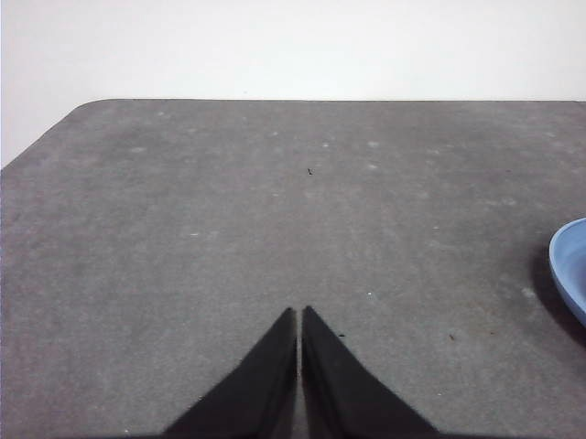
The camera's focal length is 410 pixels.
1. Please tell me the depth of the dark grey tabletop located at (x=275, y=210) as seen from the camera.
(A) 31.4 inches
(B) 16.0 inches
(B)
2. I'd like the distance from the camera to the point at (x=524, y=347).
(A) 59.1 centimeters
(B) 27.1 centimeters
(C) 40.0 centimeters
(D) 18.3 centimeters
(B)
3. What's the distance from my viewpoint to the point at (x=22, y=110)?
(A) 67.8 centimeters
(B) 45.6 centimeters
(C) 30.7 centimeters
(A)
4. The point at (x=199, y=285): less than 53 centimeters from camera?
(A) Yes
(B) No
(A)
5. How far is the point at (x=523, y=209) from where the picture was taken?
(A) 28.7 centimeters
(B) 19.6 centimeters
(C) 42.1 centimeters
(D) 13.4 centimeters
(C)
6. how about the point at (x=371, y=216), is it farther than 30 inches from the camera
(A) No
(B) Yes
(A)
